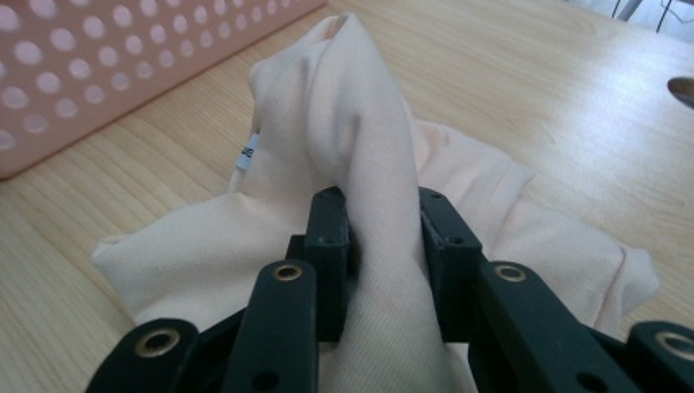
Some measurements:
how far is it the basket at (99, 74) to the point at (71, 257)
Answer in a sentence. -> distance from the basket at (99, 74) to the point at (71, 257) is roughly 94 millimetres
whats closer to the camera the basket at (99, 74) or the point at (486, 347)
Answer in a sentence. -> Of the basket at (99, 74) and the point at (486, 347), the lower depth value goes to the point at (486, 347).
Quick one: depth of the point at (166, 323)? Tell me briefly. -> The depth at the point at (166, 323) is 61 millimetres.
